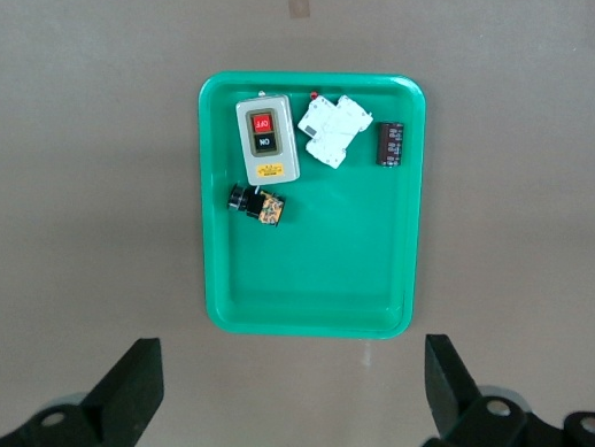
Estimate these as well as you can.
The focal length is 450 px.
left or right to line up w/ the green tray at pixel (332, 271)? Reply in plain English.
Right, I think.

Looking down the gripper's axis, how far ahead of the tips is the green tray? Reply in plain English.
16 inches forward.

